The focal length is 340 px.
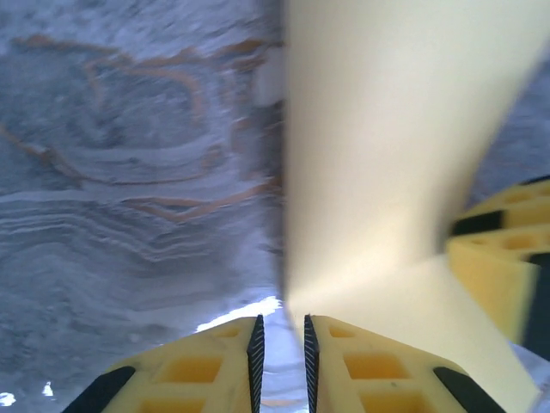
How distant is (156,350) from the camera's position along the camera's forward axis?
2.73 inches

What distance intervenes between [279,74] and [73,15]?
2.22 inches

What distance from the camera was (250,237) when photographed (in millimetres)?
109

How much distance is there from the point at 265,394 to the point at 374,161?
0.10 meters

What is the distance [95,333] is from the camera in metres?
0.09

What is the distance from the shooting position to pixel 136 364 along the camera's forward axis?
6.4 cm

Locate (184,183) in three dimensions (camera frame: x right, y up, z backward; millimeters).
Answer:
(-27, 7, -98)

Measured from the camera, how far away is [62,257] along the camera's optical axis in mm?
86

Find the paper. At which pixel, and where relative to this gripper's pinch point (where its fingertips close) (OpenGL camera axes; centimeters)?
(387, 155), offset (4.1, 5.5, -4.0)

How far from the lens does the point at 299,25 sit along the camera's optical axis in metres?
0.11

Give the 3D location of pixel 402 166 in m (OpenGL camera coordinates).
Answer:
(0.051, 0.017, -0.138)

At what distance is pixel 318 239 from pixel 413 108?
0.07 metres

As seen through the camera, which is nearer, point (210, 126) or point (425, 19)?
point (210, 126)

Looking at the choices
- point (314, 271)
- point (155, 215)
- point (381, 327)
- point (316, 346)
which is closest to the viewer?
point (316, 346)

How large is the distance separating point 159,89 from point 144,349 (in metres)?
0.07

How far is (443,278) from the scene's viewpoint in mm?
158

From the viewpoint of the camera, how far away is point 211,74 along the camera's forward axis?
9.7cm

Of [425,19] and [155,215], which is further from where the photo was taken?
[425,19]
